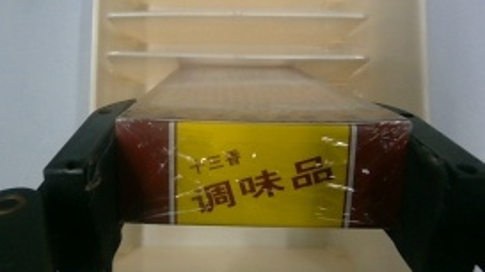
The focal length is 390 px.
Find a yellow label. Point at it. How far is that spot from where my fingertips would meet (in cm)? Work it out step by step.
Where the fingertips would meet: pixel (241, 134), depth ≈ 11.2 cm
Yellow label: pixel (262, 173), depth ≈ 7.9 cm
Forward = object depth - fingertip depth = 7.9 - 11.2 = -3.3 cm
Right of the fingertips ≈ 0.2 cm
Down from the fingertips ≈ 0.6 cm
Distance = sqrt(forward^2 + right^2 + down^2) = sqrt((-3.3)^2 + 0.2^2 + 0.6^2) = 3.4 cm
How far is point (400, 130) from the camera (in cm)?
7.8
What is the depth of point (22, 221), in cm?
6.3
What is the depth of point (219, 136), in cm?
7.7
